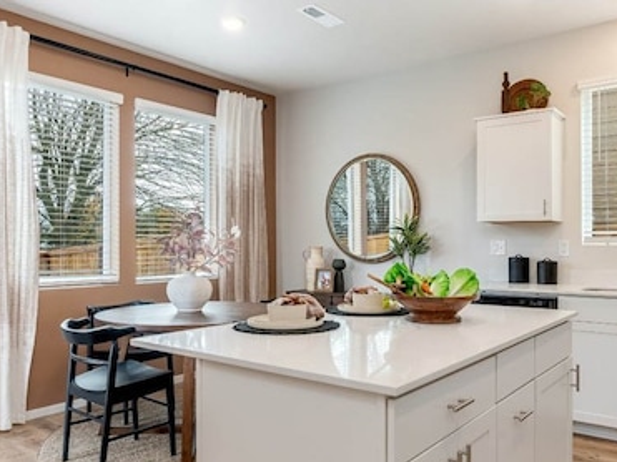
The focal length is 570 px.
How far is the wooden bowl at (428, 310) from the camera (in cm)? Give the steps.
Edges: (393, 295), (473, 298)
Real size ≈ 27.5 cm
Size in pixels = √((473 - 393)² + (298 - 295)²) = 80 px
Depth = focal length · real size / size in pixels = 570 · 27.5 / 80 = 195.9 cm
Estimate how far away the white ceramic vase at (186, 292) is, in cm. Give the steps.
Edges: (165, 292), (213, 292)
Real size ≈ 27.2 cm
Size in pixels = 213 - 165 = 48 px
Depth = focal length · real size / size in pixels = 570 · 27.2 / 48 = 323.0 cm
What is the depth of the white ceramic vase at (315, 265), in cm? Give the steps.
Edges: (314, 245), (315, 289)
Real size ≈ 38.6 cm
Size in pixels = √((315 - 314)² + (289 - 245)²) = 44 px
Depth = focal length · real size / size in pixels = 570 · 38.6 / 44 = 500.0 cm
